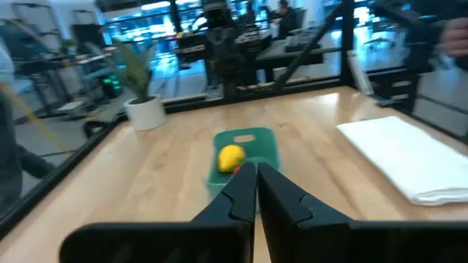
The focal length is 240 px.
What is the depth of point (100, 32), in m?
4.43
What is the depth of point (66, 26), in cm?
406.0
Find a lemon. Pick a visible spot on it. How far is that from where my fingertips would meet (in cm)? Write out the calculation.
Where the fingertips would meet: at (257, 175), depth ≈ 11.0 cm
Lemon: at (231, 156), depth ≈ 38.7 cm
Ahead = object depth − fingertip depth = 38.7 − 11.0 = 27.7 cm
Right of the fingertips ≈ -1.7 cm
Down from the fingertips ≈ 1.8 cm
Total distance = √(ahead² + right² + down²) = √(27.7² + (-1.7)² + 1.8²) = 27.8 cm
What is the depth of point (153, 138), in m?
0.58
